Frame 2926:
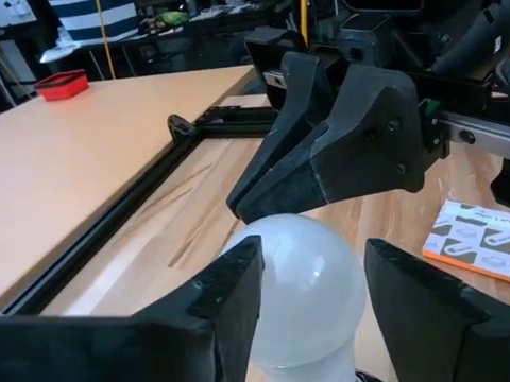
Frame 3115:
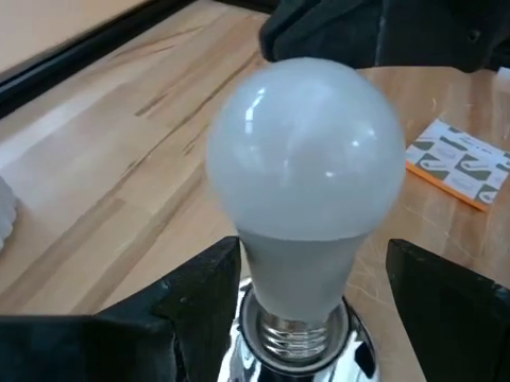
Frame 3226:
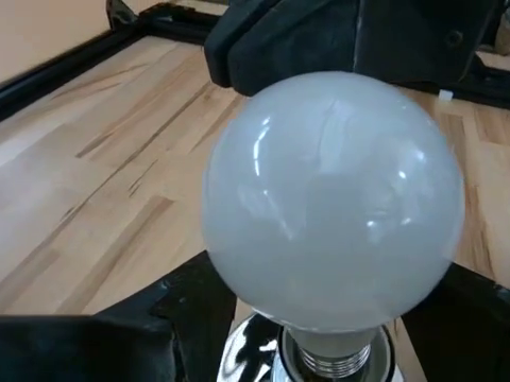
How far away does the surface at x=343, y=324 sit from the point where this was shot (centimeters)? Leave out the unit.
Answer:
6.4
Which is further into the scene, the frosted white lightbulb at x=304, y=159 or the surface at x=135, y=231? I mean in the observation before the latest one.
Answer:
surface at x=135, y=231
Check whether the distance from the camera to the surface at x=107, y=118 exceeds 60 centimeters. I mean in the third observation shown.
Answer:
no
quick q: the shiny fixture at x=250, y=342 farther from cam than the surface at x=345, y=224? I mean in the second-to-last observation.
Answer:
yes
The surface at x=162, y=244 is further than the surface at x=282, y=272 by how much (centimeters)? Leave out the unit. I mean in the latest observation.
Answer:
17.4
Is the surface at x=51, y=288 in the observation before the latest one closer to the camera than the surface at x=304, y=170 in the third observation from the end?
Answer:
no
